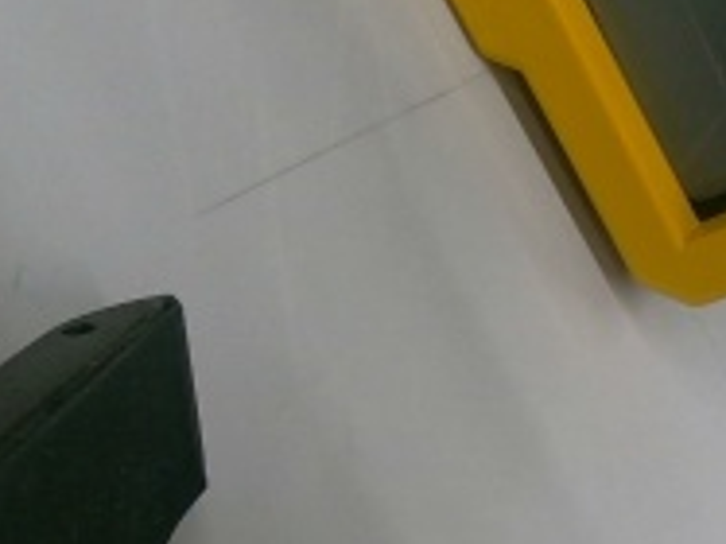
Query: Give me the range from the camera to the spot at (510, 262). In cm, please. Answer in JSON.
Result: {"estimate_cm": 18.2}
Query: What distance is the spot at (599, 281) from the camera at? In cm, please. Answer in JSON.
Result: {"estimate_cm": 20.3}
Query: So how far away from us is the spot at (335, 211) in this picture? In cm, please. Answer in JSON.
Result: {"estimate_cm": 15.4}
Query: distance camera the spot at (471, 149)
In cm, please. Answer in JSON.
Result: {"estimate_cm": 18.6}
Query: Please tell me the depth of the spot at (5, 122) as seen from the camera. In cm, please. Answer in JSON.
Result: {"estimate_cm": 12.1}
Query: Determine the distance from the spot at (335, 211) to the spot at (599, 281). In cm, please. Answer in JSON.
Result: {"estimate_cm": 8.1}
